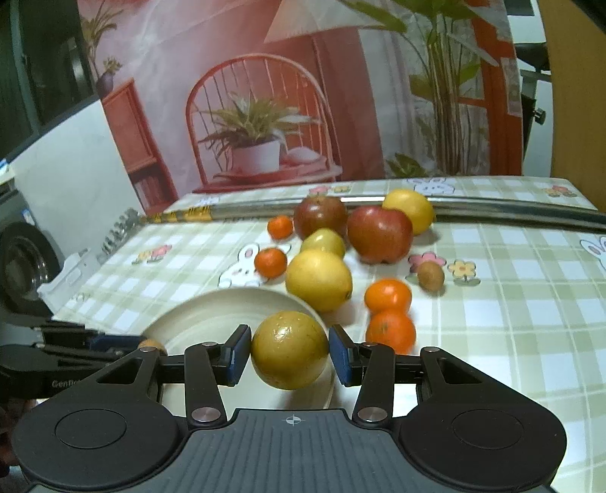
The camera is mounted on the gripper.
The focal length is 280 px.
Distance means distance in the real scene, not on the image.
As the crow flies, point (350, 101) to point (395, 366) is 66.6 centimetres.
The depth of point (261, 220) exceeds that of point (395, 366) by 37.5 centimetres.
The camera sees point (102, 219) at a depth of 126.3 centimetres.
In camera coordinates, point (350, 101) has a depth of 58.4 centimetres.
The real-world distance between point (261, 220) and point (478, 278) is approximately 33.2 centimetres.
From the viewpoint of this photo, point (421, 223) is 29.4 centimetres away.
